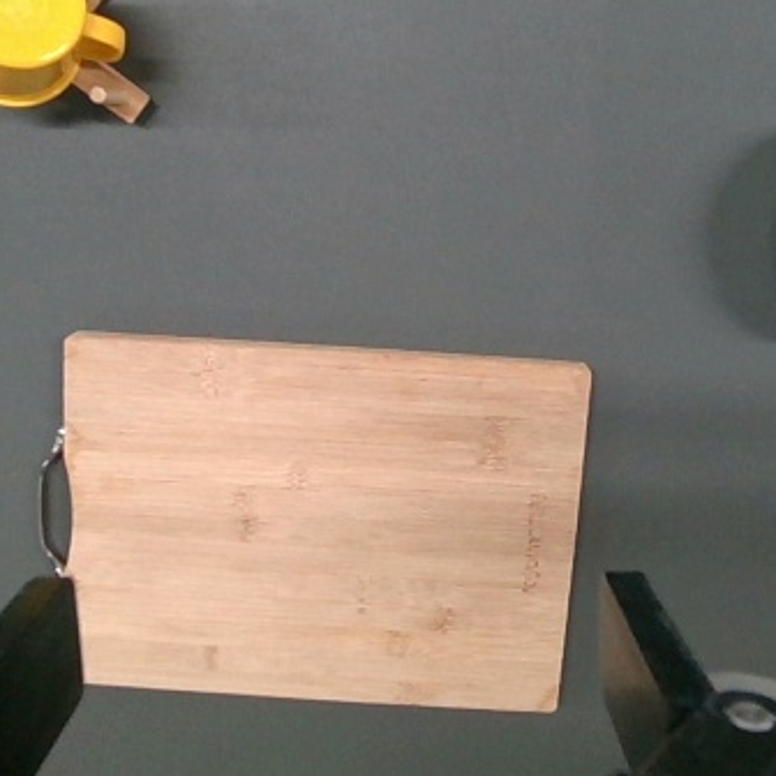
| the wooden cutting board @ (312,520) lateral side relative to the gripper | left |
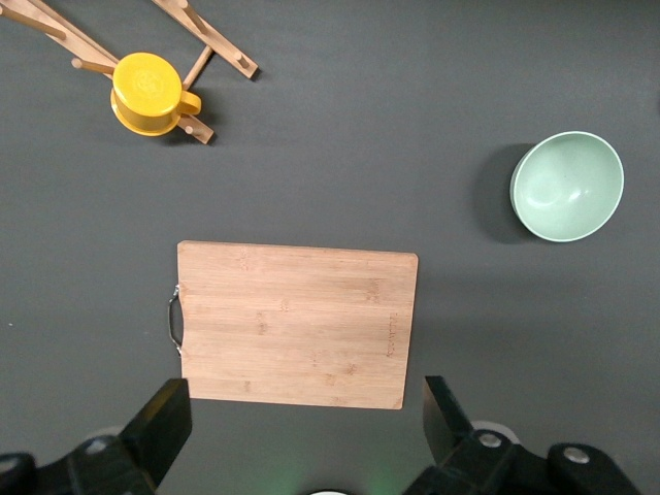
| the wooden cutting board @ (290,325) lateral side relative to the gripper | left |
